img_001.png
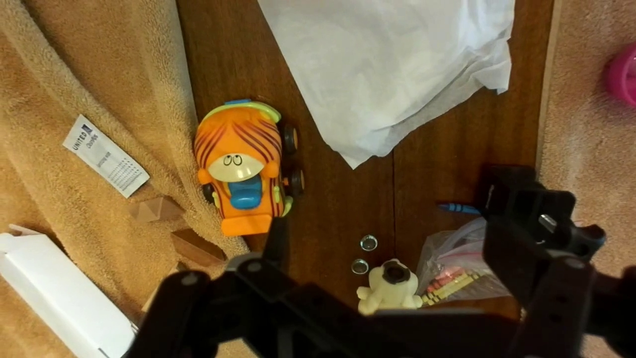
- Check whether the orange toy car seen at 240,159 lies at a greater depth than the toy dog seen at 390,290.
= No.
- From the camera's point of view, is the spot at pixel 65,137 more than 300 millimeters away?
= Yes.
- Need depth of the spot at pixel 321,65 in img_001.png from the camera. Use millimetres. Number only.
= 335
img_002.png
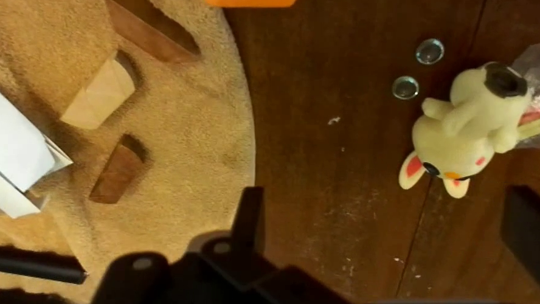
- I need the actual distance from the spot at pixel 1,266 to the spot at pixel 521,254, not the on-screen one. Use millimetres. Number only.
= 491
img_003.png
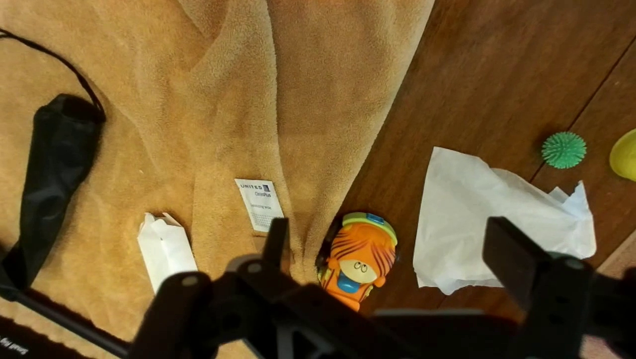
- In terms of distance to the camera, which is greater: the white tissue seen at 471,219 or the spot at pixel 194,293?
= white tissue seen at 471,219
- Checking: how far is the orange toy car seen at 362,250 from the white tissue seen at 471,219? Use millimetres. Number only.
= 141
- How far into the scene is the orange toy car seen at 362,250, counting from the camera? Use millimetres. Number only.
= 429
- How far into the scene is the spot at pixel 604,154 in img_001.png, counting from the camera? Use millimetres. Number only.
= 354
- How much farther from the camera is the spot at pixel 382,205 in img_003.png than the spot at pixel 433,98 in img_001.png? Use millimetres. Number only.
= 120
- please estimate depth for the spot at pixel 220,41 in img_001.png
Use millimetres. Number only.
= 333
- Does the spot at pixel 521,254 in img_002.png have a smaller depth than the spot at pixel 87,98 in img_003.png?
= Yes.
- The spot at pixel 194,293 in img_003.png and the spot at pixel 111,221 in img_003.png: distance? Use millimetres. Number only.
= 484
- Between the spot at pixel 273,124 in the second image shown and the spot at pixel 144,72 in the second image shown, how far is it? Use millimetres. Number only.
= 104
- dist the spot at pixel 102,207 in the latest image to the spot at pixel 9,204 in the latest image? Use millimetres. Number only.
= 153
